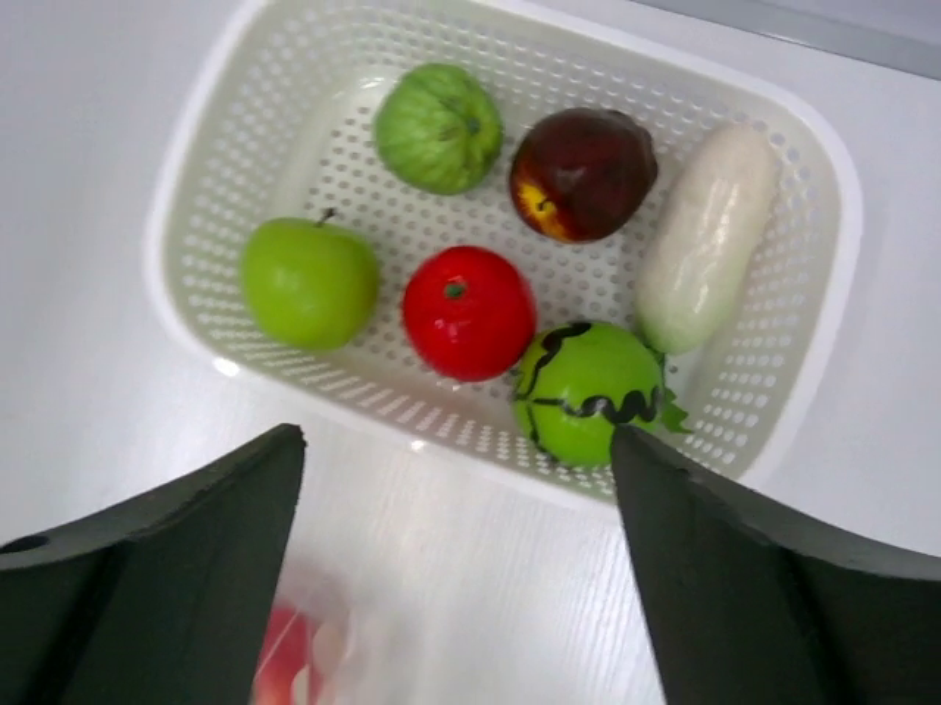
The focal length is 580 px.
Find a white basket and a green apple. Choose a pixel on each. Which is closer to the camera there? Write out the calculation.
White basket: at (272, 132), depth ≈ 36.0 cm
Green apple: at (309, 270), depth ≈ 30.9 cm
Depths: 30.9 < 36.0
Closer: green apple
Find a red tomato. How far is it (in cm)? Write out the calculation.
Pixel: (468, 309)
Opposite edges: (421, 266), (516, 360)
Apparent span = sqrt((516 - 421)^2 + (360 - 266)^2) = 134 px
Physical span ≈ 7.5 cm
Distance from the camera = focal length * physical span / apparent span = 580 * 7.5 / 134 = 32.5 cm
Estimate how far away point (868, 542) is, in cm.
7.8
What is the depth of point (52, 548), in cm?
7.1
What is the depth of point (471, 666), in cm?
36.8
